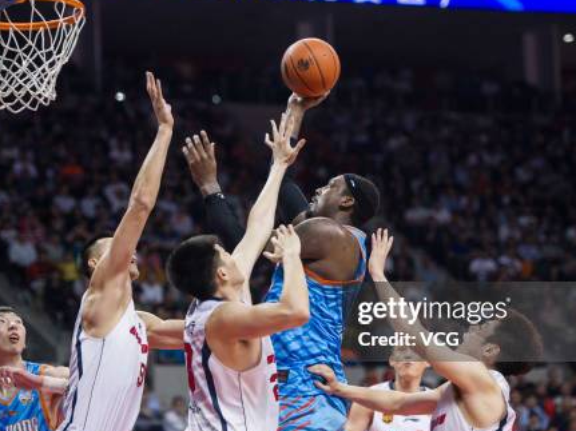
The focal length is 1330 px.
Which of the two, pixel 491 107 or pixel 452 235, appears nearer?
pixel 452 235

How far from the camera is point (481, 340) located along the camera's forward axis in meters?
5.96

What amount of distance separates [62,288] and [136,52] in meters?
12.9

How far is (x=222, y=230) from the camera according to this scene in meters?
6.09

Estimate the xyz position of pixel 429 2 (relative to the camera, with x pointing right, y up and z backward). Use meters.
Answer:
(2.33, 3.52, -21.96)

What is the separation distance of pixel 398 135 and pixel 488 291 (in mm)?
13517

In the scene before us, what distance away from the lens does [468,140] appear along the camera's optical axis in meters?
24.0

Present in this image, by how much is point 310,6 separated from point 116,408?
62.1 ft

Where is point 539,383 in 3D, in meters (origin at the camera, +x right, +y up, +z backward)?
(3.05, -2.04, -16.13)

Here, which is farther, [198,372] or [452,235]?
[452,235]

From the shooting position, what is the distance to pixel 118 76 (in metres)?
24.1

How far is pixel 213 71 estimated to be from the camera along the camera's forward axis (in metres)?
28.8

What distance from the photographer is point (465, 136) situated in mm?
24084

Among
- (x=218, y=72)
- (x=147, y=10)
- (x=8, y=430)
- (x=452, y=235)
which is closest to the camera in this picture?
(x=8, y=430)

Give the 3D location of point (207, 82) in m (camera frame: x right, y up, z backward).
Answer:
(-1.49, 2.48, -24.62)

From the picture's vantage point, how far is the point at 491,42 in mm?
27641

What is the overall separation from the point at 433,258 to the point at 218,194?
1436cm

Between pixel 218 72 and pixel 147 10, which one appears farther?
pixel 218 72

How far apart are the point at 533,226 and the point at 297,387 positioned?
52.6ft

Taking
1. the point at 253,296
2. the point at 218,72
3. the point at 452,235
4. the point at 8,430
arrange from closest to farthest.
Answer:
1. the point at 8,430
2. the point at 253,296
3. the point at 452,235
4. the point at 218,72

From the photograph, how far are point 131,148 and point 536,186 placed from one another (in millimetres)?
7212

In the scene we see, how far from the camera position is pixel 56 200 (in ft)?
59.5

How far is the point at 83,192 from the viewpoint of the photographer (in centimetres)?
1878
